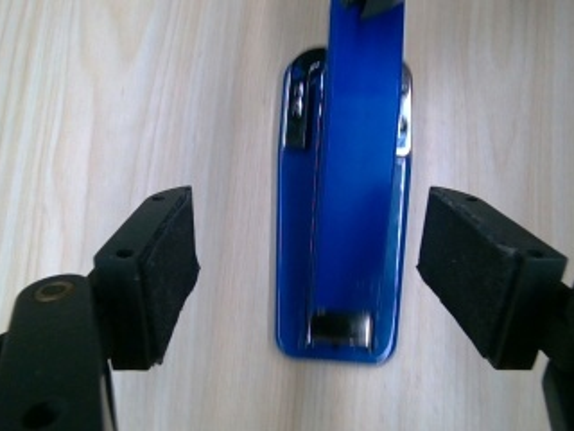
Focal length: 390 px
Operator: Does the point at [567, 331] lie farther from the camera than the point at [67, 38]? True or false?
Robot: false
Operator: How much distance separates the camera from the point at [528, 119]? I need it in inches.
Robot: ~6.9 inches
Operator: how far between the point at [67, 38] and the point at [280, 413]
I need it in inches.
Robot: ~8.0 inches
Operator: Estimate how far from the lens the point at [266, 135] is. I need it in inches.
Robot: ~7.0 inches
